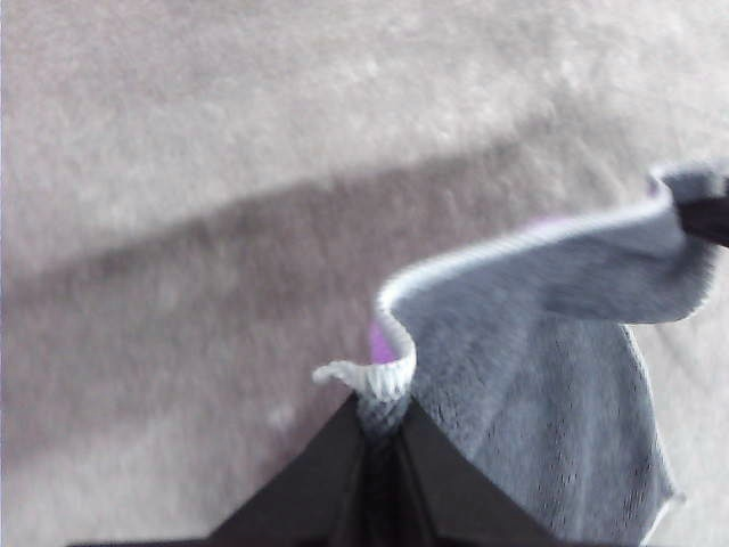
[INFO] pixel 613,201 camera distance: 11.9 inches.
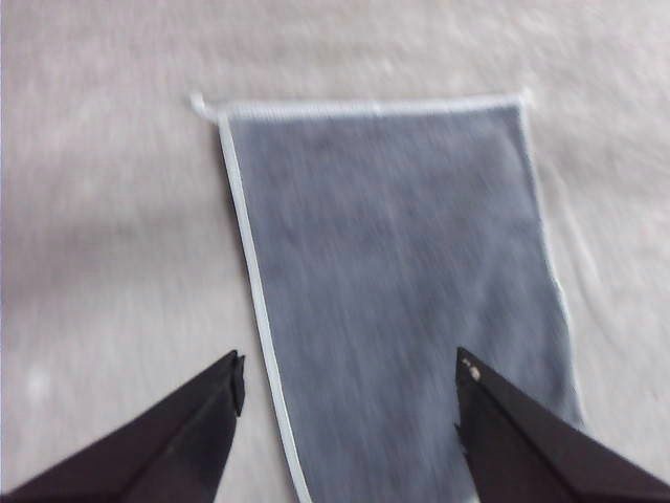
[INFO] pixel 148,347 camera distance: 8.7 inches.
